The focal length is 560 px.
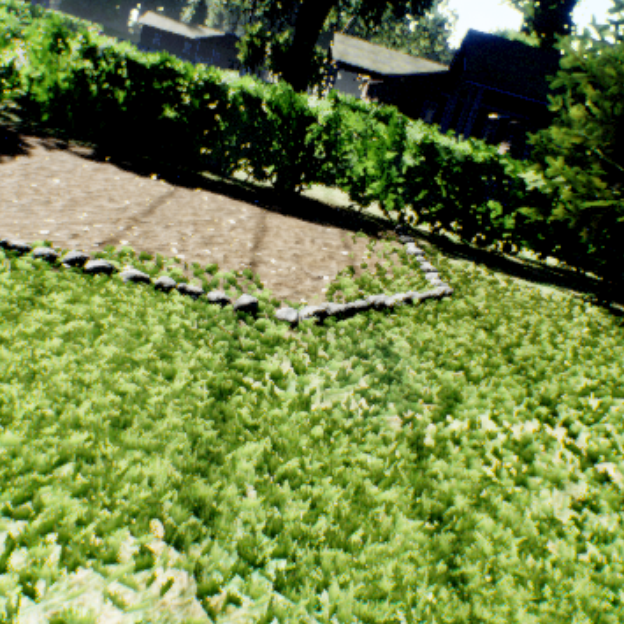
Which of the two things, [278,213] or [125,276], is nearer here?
[125,276]

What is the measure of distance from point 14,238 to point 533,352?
5185 mm

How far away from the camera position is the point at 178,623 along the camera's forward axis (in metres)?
2.23

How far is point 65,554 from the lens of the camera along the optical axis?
229 centimetres

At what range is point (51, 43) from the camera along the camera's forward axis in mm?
8749

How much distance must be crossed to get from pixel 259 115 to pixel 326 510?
26.1 ft

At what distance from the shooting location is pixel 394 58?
42.7 m

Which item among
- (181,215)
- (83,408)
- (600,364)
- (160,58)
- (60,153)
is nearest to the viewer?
(83,408)

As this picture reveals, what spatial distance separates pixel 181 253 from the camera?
5861 millimetres

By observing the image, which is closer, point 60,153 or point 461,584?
point 461,584

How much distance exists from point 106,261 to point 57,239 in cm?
82

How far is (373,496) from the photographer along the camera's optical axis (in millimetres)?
3214

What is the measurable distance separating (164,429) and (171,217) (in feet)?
14.6

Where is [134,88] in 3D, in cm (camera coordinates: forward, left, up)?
(920, 304, 385)

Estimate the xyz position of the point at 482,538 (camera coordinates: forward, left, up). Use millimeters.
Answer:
(3113, -889, -1159)

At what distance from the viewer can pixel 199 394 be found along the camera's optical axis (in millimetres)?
3578

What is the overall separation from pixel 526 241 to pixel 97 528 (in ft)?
34.7

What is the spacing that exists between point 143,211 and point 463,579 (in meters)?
5.51

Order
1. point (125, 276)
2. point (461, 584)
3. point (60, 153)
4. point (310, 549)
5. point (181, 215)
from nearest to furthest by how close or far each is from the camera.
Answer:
point (310, 549) < point (461, 584) < point (125, 276) < point (181, 215) < point (60, 153)

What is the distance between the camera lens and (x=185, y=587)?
237 centimetres

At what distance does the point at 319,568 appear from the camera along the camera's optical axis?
2638 mm

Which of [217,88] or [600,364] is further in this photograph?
[217,88]

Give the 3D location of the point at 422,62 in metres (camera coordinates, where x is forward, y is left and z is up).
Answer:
(43.92, -9.04, 20.48)
